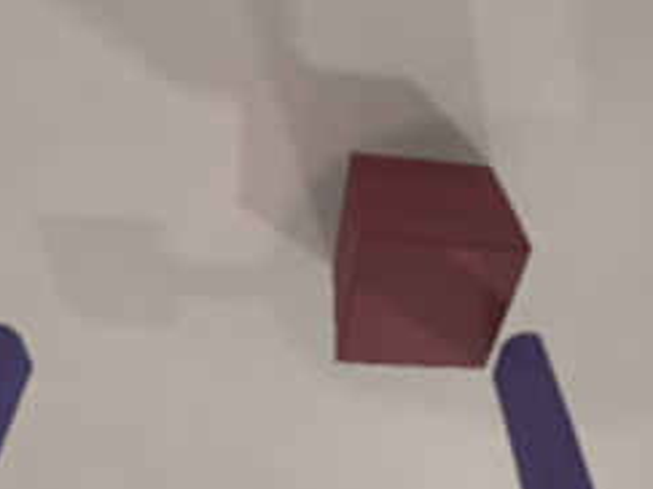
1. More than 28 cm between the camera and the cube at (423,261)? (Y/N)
N
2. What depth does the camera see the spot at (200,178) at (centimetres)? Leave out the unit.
14
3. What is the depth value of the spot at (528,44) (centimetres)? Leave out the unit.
12
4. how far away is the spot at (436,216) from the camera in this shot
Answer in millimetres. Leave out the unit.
118
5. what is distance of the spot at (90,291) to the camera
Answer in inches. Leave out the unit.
6
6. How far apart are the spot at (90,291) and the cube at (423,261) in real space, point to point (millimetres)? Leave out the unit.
97
